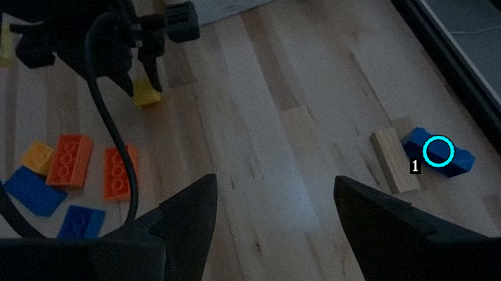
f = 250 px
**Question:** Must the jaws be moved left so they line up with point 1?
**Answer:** no

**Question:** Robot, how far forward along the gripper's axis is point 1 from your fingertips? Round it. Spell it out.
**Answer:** six inches

